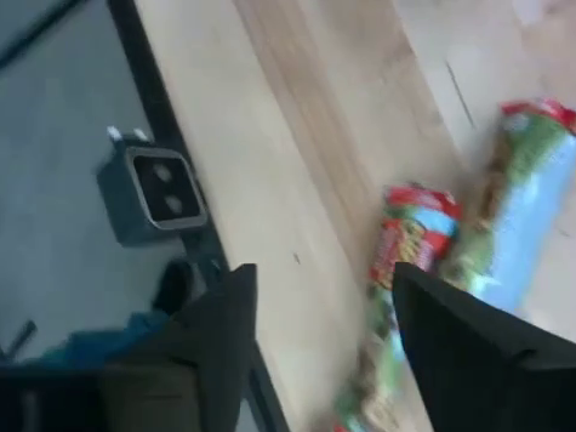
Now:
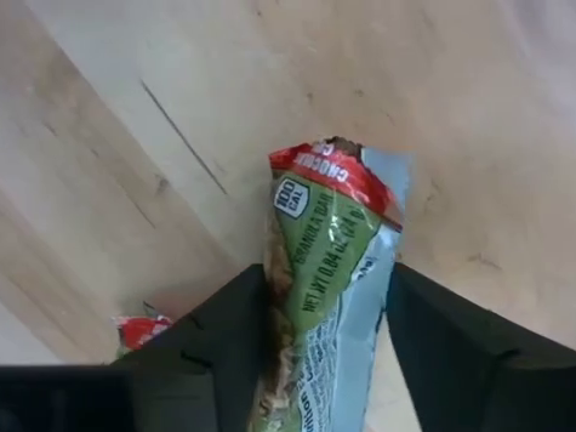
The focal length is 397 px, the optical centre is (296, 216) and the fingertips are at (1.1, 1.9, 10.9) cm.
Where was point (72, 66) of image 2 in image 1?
[410, 49]
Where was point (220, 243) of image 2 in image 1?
[459, 156]
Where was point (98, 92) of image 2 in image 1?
[419, 64]
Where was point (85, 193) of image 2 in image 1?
[390, 116]
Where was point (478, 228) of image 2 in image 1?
out of view
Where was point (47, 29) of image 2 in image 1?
[403, 28]
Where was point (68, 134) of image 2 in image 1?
[394, 83]
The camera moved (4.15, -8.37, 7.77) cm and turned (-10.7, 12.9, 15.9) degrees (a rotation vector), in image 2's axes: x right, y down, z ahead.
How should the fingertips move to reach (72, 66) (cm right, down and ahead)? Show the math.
In image 1: (410, 49)
Lens distortion: small
Without the rotation = (410, 49) rotated by (10.7, -12.9, -15.9) degrees = (261, -55)
Parallax in x = 261 − 72 = 189 px
Pixels from centre = 261 − 296 = -35 px
Depth = (focal length × move right − pixels from centre × move ahead) ÷ parallax = (397 × 4.15 − (-35) × 7.77) ÷ 189 = (1647.55 − (-271.95)) ÷ 189 = 1919.5 ÷ 189 = 10.2 cm
Right of the camera = (x − centre x) × depth ÷ focal length = (72 − 296) × 10.2 ÷ 397 = -5.8 cm
Down from the camera = (y − centre y) × depth ÷ focal length = (66 − 216) × 10.2 ÷ 397 = -3.9 cm
Offset = (right, down, depth) − fingertips = (-5.8, -3.9, 10.2) − (1.1, 1.9, 10.9) = (-6.9, -5.8, -0.7) cm
Would closing now pinch that exact spot? no
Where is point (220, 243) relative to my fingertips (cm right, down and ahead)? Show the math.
In image 1: (459, 156)
Lens distortion: small
Without the rotation = (459, 156) rotated by (10.7, -12.9, -15.9) degrees = (336, 53)
Parallax in y = 53 − 243 = -190 px
Pixels from centre = 53 − 216 = -163 px
Depth = (focal length × move down − pixels from centre × move ahead) ÷ parallax = (397 × (-8.37) − (-163) × 7.77) ÷ (-190) = (-3322.89 − (-1266.51)) ÷ (-190) = -2056.38 ÷ (-190) = 10.8 cm
Right of the camera = (x − centre x) × depth ÷ focal length = (220 − 296) × 10.8 ÷ 397 = -2.1 cm
Down from the camera = (y − centre y) × depth ÷ focal length = (243 − 216) × 10.8 ÷ 397 = 0.7 cm
Offset = (right, down, depth) − fingertips = (-2.1, 0.7, 10.8) − (1.1, 1.9, 10.9) = (-3.2, -1.2, -0.1) cm
Would closing now pinch that exact spot? maybe
